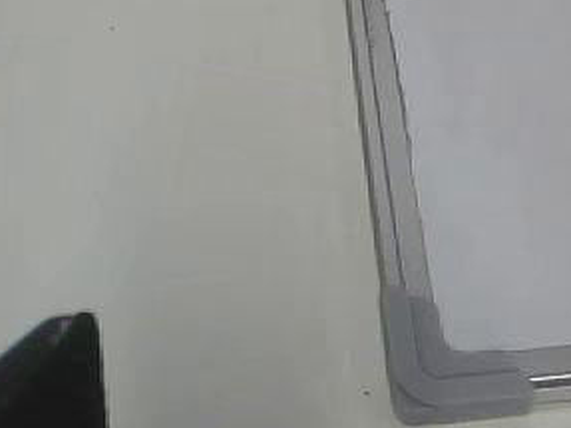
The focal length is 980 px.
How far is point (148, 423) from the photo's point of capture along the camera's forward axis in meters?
0.360

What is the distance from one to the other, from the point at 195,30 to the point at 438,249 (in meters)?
0.169

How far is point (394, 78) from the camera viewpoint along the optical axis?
1.390 ft

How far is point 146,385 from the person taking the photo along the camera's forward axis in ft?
1.209

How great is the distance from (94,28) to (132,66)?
34mm

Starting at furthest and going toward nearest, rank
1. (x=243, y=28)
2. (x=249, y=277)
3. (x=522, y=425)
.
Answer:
1. (x=243, y=28)
2. (x=249, y=277)
3. (x=522, y=425)

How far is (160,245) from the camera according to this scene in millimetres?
401

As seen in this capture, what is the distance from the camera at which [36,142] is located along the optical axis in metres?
0.441

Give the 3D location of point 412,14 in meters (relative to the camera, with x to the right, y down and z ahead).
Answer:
(0.058, -0.091, 0.441)

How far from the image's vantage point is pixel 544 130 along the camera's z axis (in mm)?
397

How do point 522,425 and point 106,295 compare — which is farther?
point 106,295

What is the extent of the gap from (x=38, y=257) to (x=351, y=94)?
0.149 metres

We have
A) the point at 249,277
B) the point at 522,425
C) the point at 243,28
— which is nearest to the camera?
the point at 522,425

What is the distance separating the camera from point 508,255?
369 millimetres

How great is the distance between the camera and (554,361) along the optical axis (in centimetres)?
34.3

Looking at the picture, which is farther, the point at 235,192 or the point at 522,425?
the point at 235,192

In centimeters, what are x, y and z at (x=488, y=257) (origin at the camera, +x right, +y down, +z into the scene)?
(7.7, 1.6, 36.9)

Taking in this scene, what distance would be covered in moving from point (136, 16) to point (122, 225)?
121 mm

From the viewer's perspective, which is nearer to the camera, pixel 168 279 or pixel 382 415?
pixel 382 415

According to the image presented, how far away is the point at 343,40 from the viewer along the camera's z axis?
447 millimetres

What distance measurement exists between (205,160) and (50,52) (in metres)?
0.106

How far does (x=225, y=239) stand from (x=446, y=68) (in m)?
0.122

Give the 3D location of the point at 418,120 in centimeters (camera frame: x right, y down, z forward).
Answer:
(5.6, -3.9, 40.9)
